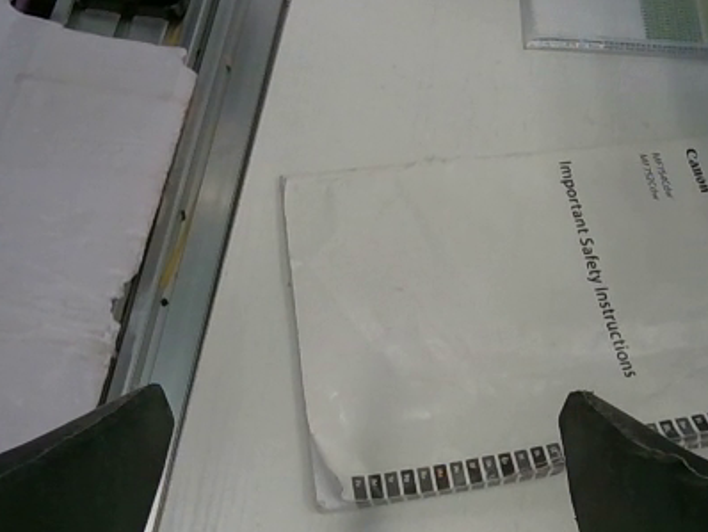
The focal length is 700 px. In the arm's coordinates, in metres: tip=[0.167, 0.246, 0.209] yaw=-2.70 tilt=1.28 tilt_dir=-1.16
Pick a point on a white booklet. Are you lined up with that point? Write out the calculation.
White booklet: at (536, 312)
Where the gripper would land if lowered vertically: (339, 520)
Offset right in the image ≈ 0.097 m
Offset up in the image ≈ 0.107 m
Image right, in the arm's axes = (cos(yaw), sin(yaw)) = (cos(-2.70), sin(-2.70)) = (-0.904, -0.427)
Image up, in the arm's axes = (-sin(yaw), cos(yaw)) = (0.427, -0.904)
Move = offset right · image right + offset up · image up = 0.097 · (-0.904, -0.427) + 0.107 · (0.427, -0.904) = (-0.042, -0.138) m
Goal = tip + move = (0.167, 0.246) + (-0.042, -0.138) = (0.125, 0.108) m
Distance to move = √((-0.042)² + (-0.138)²) = 0.144 m
Lined up (within 0.02 m)? 0.144 ≥ 0.02, so no
